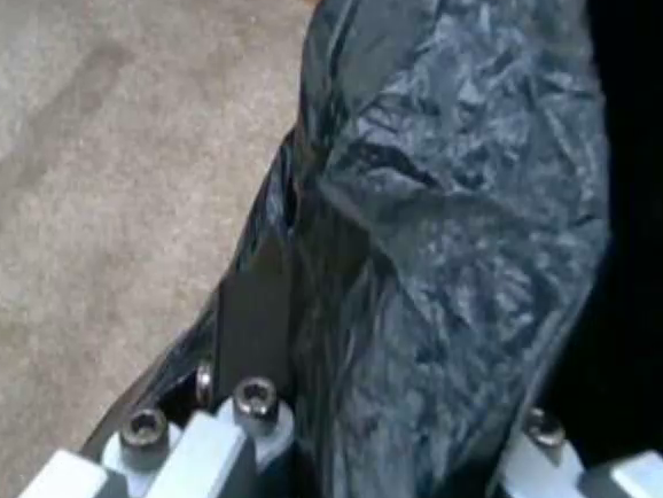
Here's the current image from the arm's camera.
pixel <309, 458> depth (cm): 8.8
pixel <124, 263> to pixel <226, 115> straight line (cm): 19.3
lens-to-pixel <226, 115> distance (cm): 62.6
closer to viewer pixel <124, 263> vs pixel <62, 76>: pixel <124, 263>
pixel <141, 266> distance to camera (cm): 49.8
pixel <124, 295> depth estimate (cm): 47.8
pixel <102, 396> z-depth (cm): 42.7
